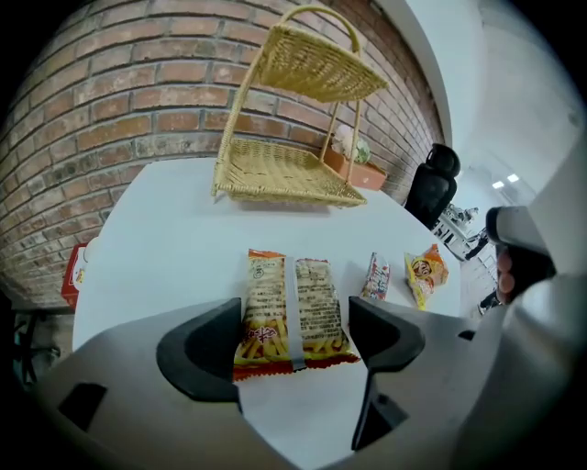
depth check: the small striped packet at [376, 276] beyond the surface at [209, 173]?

no

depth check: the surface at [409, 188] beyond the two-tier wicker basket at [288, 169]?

yes

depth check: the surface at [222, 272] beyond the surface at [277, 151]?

no

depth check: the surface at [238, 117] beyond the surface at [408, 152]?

no

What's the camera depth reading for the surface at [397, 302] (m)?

0.145 m

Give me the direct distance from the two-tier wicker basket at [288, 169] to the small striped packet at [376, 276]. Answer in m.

0.286 m

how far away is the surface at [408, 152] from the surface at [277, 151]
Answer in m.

1.025 m

